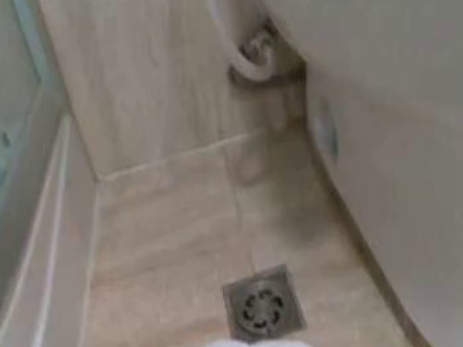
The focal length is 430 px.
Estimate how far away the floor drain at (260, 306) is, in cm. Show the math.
True size ≈ 9.2 cm
Edge pixels: (227, 318), (296, 295)
Size in pixels = √((296 − 227)² + (318 − 295)²) = 73 px
Depth = focal length × true size / size in pixels = 430 × 9.2 / 73 = 54.2 cm
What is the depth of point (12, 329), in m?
0.475
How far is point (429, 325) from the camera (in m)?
0.435
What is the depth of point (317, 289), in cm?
55.2
